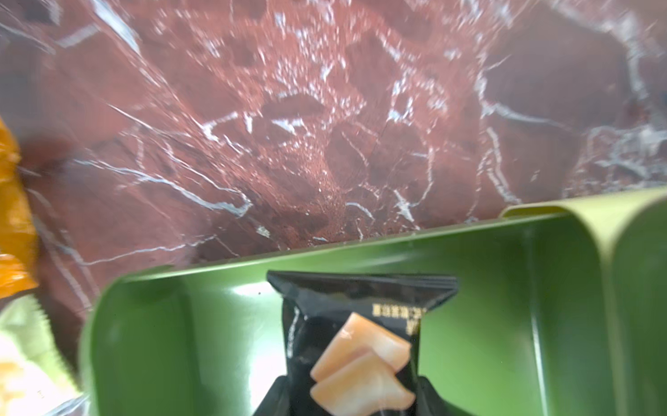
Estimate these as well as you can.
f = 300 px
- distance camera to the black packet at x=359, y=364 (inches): 3.0
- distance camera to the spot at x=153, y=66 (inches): 6.8
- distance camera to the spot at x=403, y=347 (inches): 2.9
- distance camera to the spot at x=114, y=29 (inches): 6.8
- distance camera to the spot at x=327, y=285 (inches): 3.2
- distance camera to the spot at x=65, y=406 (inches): 6.4
